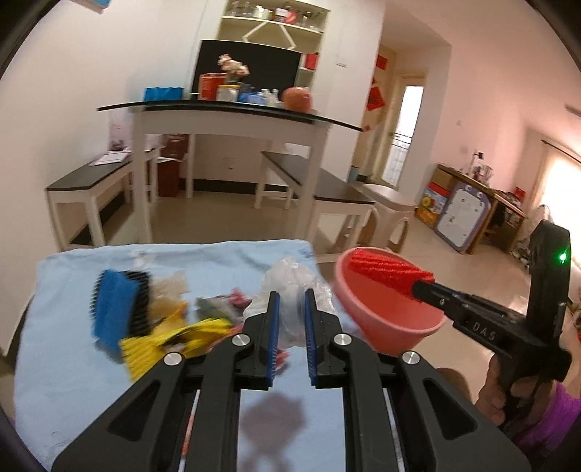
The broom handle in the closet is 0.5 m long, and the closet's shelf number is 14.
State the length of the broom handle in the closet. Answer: The broom handle is 0.5 m long.
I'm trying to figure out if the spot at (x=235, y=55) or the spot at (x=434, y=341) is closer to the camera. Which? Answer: spot at (x=434, y=341)
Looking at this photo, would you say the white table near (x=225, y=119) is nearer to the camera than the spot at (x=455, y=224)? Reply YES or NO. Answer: YES
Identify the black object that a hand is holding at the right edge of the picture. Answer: It is a black handheld gripper.
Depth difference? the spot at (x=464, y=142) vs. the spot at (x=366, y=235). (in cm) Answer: 82.9
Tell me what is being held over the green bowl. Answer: The bowl is red, not green; a red item is held over it.
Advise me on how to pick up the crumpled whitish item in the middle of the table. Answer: Pinch a raised fold gently and lift it straight up so it doesn't snag on the items nearby.
